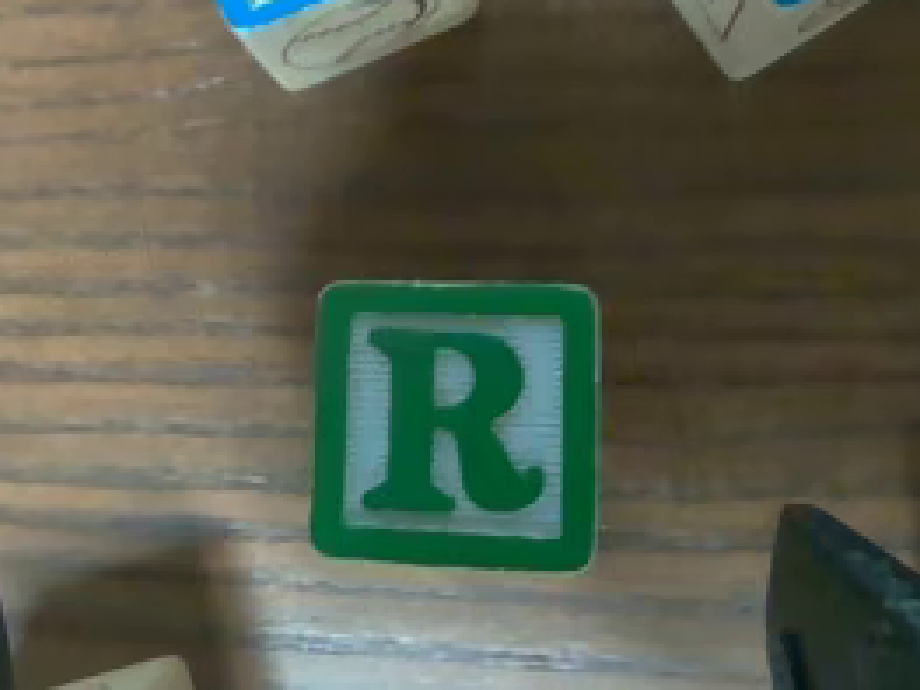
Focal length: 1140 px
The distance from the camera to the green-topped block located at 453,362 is 121 millimeters.
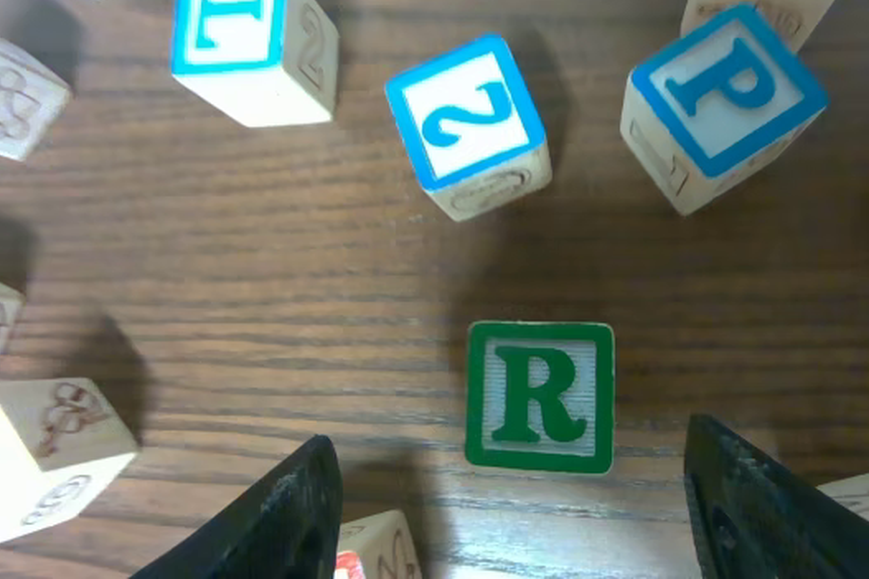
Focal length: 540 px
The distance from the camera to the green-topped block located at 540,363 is 109 millimeters.
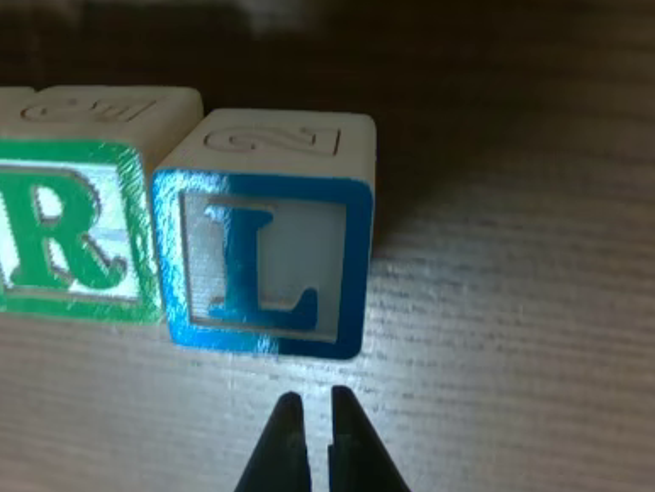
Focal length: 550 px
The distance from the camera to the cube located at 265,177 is 71 millimeters.
